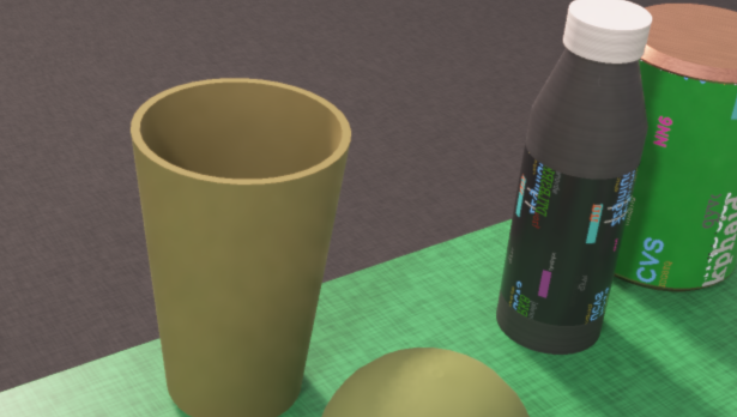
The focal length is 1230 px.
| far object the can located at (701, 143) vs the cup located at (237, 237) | the can |
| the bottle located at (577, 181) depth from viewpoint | 18.3 in |
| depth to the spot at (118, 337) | 66.0 in |
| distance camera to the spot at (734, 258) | 21.9 in |
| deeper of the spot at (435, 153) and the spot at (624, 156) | the spot at (435, 153) |
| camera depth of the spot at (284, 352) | 17.4 in |
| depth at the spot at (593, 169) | 18.2 in |
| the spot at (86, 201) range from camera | 77.1 in |
